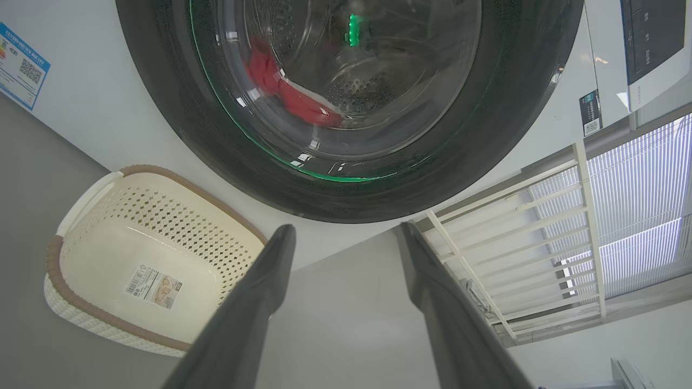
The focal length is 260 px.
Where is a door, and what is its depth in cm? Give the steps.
Location: (486, 135)
Edges: (160, 111), (540, 111)
Span in pixels = 540 - 160 = 380 px
Actual span ≈ 46.3 cm
Distance = focal length · actual span / span in pixels = 260 · 46.3 / 380 = 31.7 cm
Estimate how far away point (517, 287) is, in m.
1.76
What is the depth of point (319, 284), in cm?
81.6
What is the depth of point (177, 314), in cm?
44.7
